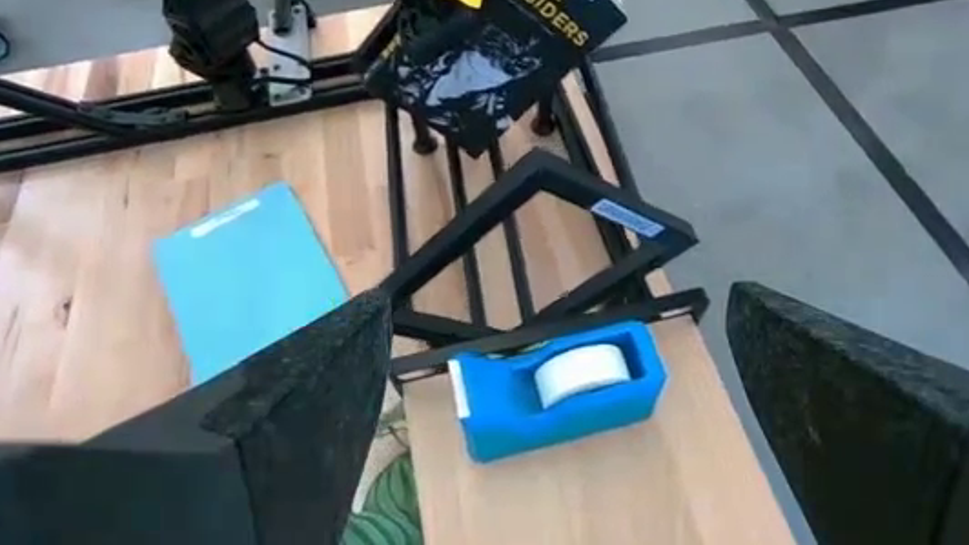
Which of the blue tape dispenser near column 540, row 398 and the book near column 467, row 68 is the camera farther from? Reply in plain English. Seen from the camera, of the blue tape dispenser near column 540, row 398 and the book near column 467, row 68 the further one is the book.
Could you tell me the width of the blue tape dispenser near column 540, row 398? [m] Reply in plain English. The real width of the blue tape dispenser near column 540, row 398 is roughly 0.058 m.
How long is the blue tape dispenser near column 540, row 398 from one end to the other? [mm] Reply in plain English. The true length of the blue tape dispenser near column 540, row 398, not its pixel size, is 118 mm.
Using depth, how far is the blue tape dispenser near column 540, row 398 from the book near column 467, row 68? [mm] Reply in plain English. The direct distance between the blue tape dispenser near column 540, row 398 and the book near column 467, row 68 works out to 316 mm.
